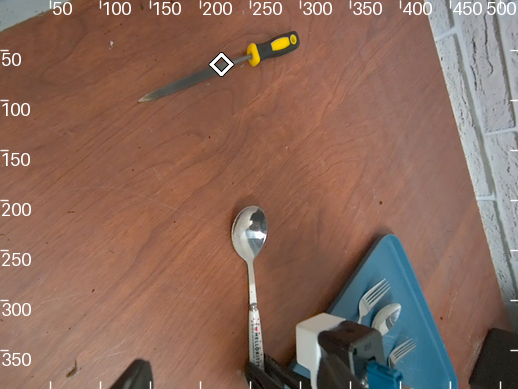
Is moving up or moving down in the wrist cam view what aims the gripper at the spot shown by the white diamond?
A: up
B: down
A
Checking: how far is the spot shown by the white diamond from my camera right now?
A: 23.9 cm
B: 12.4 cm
A
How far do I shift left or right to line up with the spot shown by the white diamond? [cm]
1.6 cm left.
